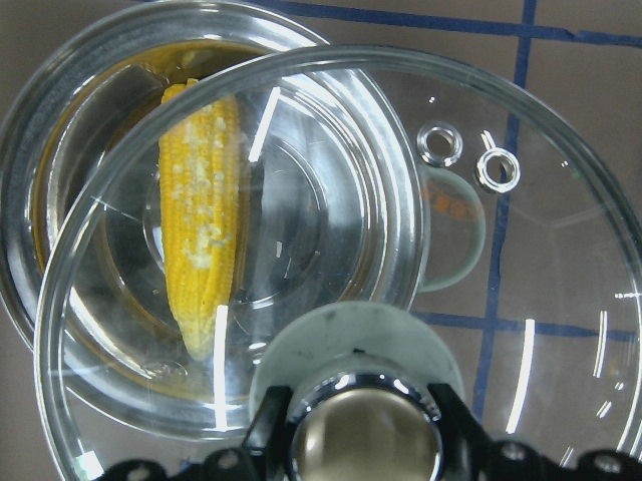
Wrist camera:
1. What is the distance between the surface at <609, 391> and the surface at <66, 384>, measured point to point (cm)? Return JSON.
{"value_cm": 41}
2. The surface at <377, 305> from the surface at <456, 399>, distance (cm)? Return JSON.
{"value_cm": 4}
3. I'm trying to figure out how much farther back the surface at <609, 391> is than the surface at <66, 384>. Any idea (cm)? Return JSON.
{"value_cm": 21}
